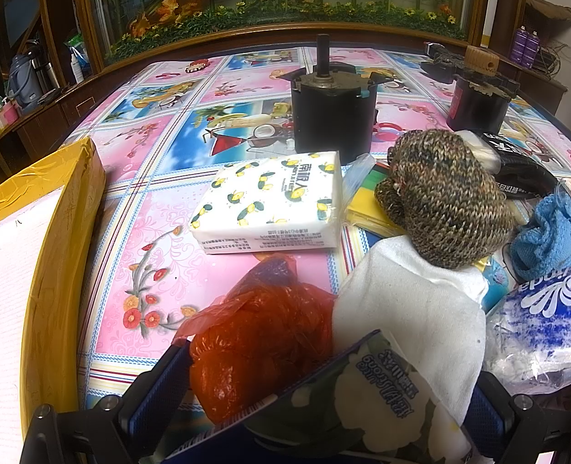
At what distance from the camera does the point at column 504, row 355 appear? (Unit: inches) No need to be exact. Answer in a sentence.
In this image, the depth of the point at column 504, row 355 is roughly 3 inches.
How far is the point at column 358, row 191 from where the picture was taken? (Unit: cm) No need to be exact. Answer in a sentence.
In this image, the depth of the point at column 358, row 191 is roughly 15 centimeters.
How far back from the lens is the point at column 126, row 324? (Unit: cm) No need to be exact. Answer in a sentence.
The point at column 126, row 324 lies at roughly 13 centimeters from the camera.
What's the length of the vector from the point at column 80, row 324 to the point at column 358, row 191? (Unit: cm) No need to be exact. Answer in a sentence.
The distance separating the point at column 80, row 324 and the point at column 358, row 191 is roughly 18 centimeters.
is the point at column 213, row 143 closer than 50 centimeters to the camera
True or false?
true
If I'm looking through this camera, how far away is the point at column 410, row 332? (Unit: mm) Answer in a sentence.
The distance from the camera to the point at column 410, row 332 is 87 millimeters.
